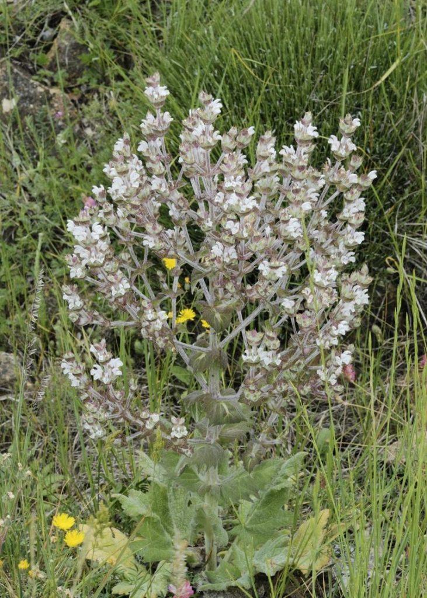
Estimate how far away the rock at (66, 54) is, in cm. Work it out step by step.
Edge pixels: (66, 18), (66, 80)
Physical span ≈ 32.0 cm
Span in pixels = 80 − 18 = 62 px
Focal length ≈ 750 px
Distance = focal length × physical span / span in pixels = 750 × 32.0 / 62 = 387.1 cm
